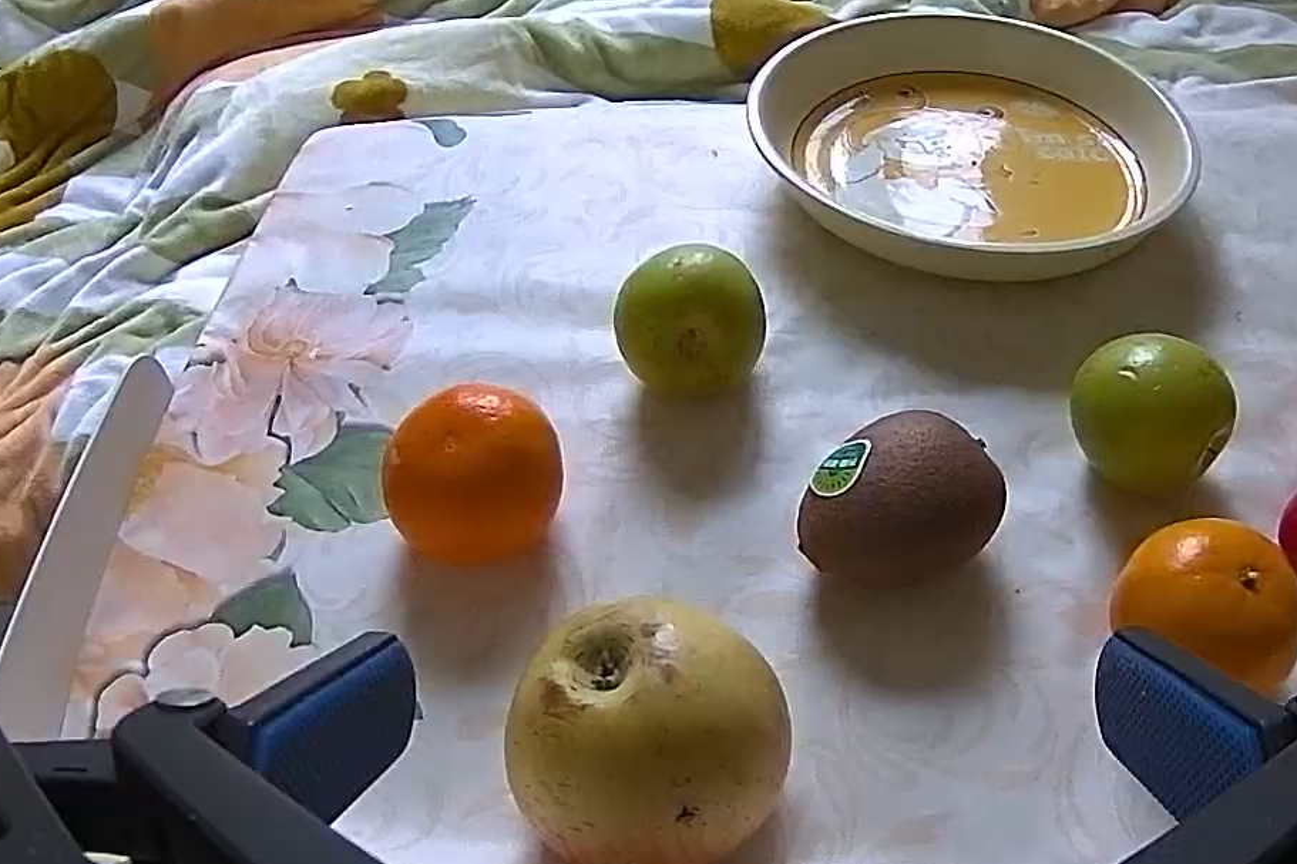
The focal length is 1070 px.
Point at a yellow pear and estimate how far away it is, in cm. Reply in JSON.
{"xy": [648, 738], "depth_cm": 22.3}
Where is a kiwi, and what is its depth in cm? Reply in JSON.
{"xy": [901, 493], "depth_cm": 29.4}
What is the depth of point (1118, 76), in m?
0.469
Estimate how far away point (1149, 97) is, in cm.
45.4
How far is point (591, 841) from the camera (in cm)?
22.7
